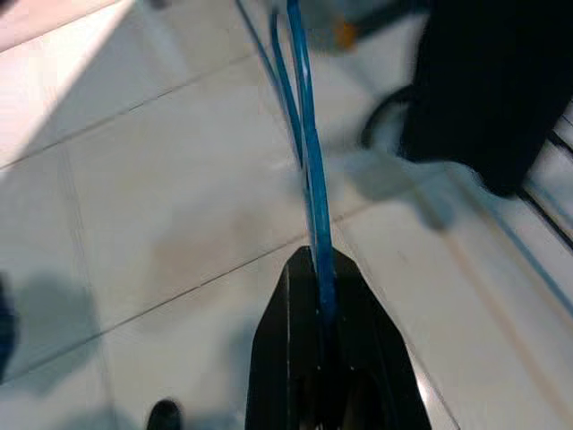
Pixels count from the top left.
Is the surface at (x=560, y=310) nearer the camera than the surface at (x=337, y=305), or is it the reverse?
=> the surface at (x=337, y=305)
The surface at (x=466, y=288) — depth?
=> 66.3cm
What distance is the surface at (x=350, y=176) from the camera at?
=> 79.6cm
Which has the larger distance to the camera, the surface at (x=142, y=240) or the surface at (x=448, y=372)?
=> the surface at (x=142, y=240)
Range to the surface at (x=510, y=288)?
=> 65.1cm
how far is it the surface at (x=142, y=240) to the surface at (x=560, y=310)
=> 82.4cm
